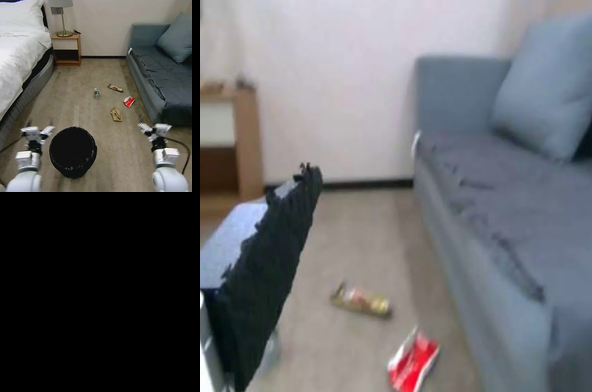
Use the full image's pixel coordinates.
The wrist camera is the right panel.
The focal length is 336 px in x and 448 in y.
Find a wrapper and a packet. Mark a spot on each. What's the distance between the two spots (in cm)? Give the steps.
Wrapper: at (361, 301), depth: about 105.2 cm
Packet: at (412, 363), depth: about 83.7 cm
Gap in the image plane: about 18.2 cm
Depth gap = 105.2 - 83.7 = 21.5 cm
Straight-line distance = sqrt(gap in the image plane^2 + depth gap^2) = sqrt(18.2^2 + 21.5^2) = 28.2 cm
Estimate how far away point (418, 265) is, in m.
1.262
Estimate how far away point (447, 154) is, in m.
1.210
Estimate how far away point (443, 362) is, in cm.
87.3
